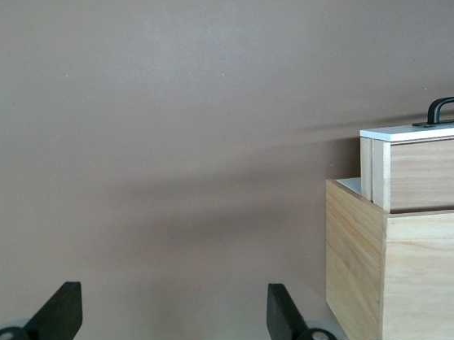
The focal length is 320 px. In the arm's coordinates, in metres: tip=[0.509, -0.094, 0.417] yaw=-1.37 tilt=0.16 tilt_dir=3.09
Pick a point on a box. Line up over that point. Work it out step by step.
Box: at (388, 289)
Going straight down, the gripper lands at: (198, 150)
Offset right in the picture ≈ 0.244 m
Offset up in the picture ≈ -0.147 m
Picture right, in the arm's axes = (cos(yaw), sin(yaw)) = (cos(-1.37), sin(-1.37)) = (0.199, -0.980)
Picture up, in the arm's axes = (-sin(yaw), cos(yaw)) = (0.980, 0.199)
Move = offset right · picture right + offset up · picture up = 0.244 · (0.199, -0.980) + (-0.147) · (0.980, 0.199) = (-0.096, -0.268) m
Target = tip + move = (0.509, -0.094) + (-0.096, -0.268) = (0.413, -0.362) m
Length of the move = √((-0.096)² + (-0.268)²) = 0.285 m
Lined up before the move (within 0.02 m)? 0.285 ≥ 0.02, so no
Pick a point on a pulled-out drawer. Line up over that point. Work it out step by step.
Pulled-out drawer: at (417, 172)
Going straight down, the gripper lands at: (198, 150)
Offset right in the picture ≈ 0.316 m
Offset up in the picture ≈ -0.014 m
Picture right, in the arm's axes = (cos(yaw), sin(yaw)) = (cos(-1.37), sin(-1.37)) = (0.199, -0.980)
Picture up, in the arm's axes = (-sin(yaw), cos(yaw)) = (0.980, 0.199)
Move = offset right · picture right + offset up · picture up = 0.316 · (0.199, -0.980) + (-0.014) · (0.980, 0.199) = (0.049, -0.312) m
Target = tip + move = (0.509, -0.094) + (0.049, -0.312) = (0.558, -0.406) m
Length of the move = √(0.049² + (-0.312)²) = 0.316 m
Lined up before the move (within 0.02 m)? 0.316 ≥ 0.02, so no
